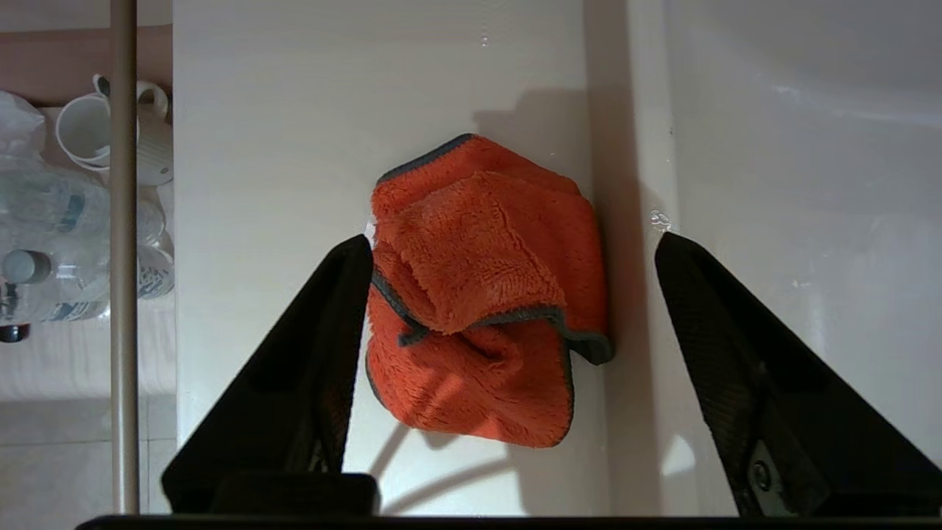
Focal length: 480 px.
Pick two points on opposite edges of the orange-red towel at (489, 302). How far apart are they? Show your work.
Real span: about 13.3 cm
Opposite edges: (485, 436), (495, 143)
Span in pixels = sqrt((495 - 485)^2 + (436 - 143)^2) = 293 px
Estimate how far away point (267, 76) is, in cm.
24.7
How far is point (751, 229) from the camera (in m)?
0.28
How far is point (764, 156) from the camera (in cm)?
28.1
